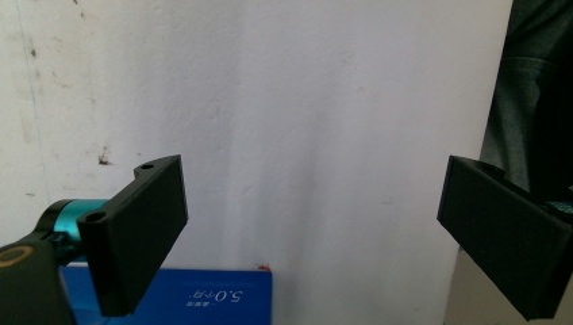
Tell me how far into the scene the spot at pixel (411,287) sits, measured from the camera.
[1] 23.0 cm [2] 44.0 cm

1

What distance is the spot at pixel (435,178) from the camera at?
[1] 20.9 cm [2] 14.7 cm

1

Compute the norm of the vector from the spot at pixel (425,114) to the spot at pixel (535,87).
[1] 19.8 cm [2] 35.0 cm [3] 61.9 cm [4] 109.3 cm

1

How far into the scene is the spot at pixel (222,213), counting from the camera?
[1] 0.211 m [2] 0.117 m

1

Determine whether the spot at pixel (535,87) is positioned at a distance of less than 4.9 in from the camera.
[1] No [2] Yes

1

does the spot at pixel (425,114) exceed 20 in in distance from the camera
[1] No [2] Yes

1

